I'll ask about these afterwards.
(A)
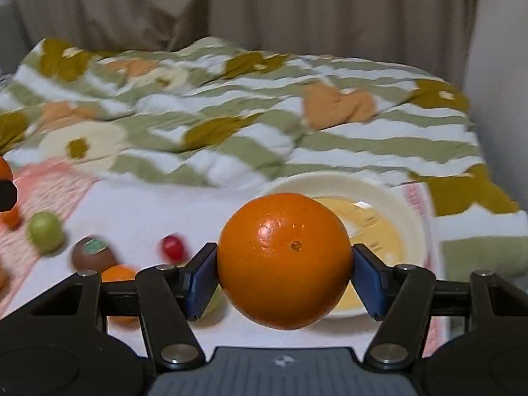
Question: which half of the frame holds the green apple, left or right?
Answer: Left

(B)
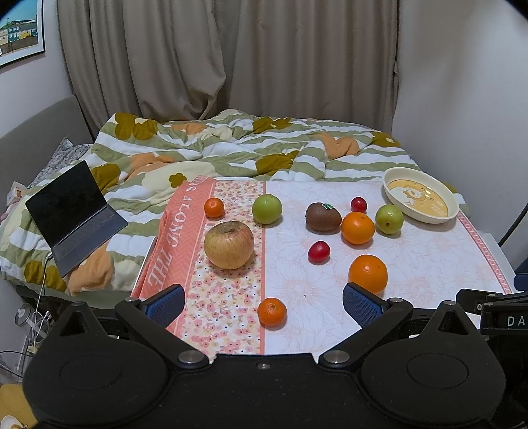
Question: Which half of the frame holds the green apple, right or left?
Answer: Right

